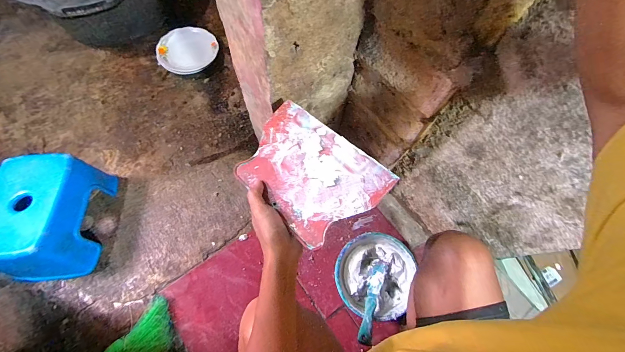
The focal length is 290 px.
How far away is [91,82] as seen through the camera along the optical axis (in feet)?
3.307

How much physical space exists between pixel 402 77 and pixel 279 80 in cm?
19.6

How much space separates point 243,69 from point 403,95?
0.280 meters

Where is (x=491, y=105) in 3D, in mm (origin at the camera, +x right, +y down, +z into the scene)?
(261, -102, 421)

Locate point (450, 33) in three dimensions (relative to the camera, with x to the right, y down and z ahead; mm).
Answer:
(168, -173, 351)

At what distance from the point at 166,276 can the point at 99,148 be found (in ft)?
1.570

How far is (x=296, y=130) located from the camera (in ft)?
1.418

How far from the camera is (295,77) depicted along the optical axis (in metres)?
0.464

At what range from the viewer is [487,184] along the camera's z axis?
0.513 metres

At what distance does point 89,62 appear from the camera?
1049 mm

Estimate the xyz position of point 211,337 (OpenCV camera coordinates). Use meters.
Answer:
(-0.241, 0.387, 0.692)

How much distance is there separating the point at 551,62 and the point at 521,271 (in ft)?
2.656

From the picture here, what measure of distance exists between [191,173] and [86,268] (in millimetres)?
346

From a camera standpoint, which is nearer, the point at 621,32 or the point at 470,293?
the point at 621,32

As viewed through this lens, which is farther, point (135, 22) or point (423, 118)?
point (135, 22)

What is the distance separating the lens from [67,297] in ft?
2.325

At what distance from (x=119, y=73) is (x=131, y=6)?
24.1 centimetres

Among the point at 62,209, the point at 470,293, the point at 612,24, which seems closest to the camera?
the point at 612,24

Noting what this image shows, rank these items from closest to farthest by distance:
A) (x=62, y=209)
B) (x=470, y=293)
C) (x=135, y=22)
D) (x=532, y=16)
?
(x=532, y=16), (x=470, y=293), (x=62, y=209), (x=135, y=22)

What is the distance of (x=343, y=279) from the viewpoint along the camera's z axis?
2.349 feet

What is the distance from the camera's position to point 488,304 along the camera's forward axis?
1.522 ft

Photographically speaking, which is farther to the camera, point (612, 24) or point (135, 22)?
point (135, 22)

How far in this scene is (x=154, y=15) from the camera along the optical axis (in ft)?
3.489
